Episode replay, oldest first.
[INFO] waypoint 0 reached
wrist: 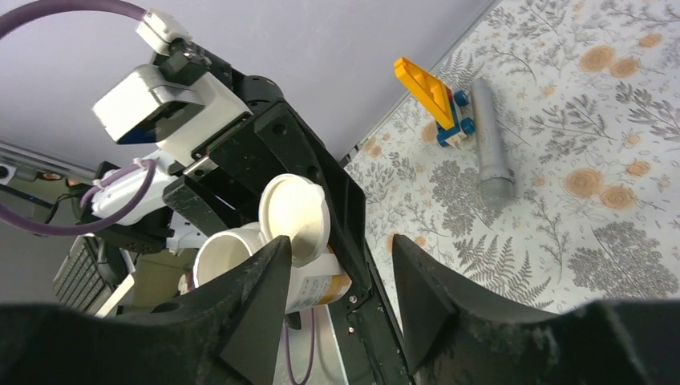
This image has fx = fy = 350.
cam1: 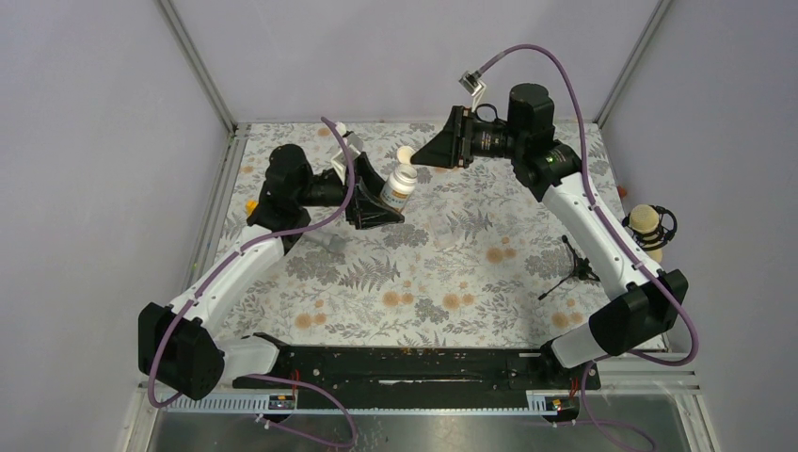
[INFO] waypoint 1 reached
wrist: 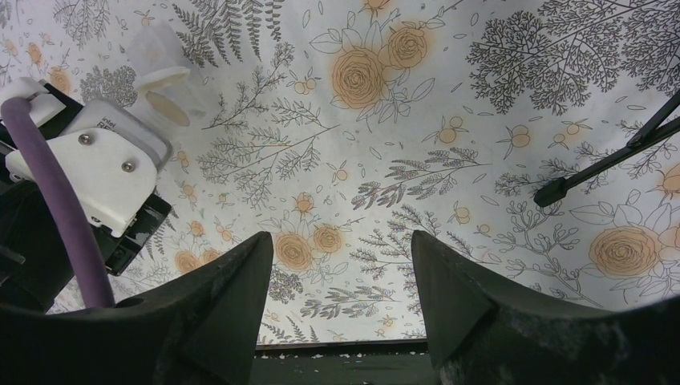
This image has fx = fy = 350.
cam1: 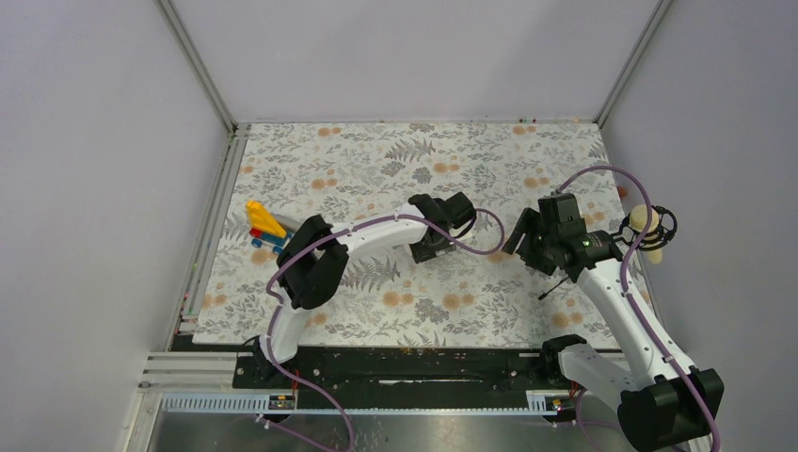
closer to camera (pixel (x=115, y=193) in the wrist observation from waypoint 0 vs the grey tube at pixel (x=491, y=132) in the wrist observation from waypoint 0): pixel (x=115, y=193) in the wrist observation from waypoint 0
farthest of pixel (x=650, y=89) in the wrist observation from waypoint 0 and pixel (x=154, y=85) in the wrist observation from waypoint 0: pixel (x=650, y=89) in the wrist observation from waypoint 0
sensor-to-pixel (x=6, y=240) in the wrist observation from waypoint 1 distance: 17.5 centimetres
